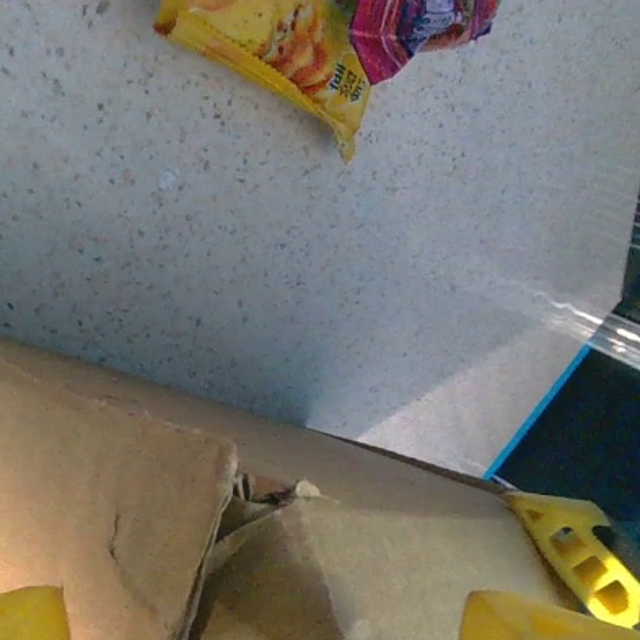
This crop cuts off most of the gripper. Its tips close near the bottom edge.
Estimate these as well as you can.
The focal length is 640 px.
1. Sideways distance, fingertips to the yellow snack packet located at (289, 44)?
0.3 inches right
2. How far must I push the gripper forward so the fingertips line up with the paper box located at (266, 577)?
approx. 0.3 inches
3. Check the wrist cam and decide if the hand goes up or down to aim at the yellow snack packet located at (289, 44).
up
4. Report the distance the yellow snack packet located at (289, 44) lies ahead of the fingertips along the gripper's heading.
approx. 7.1 inches
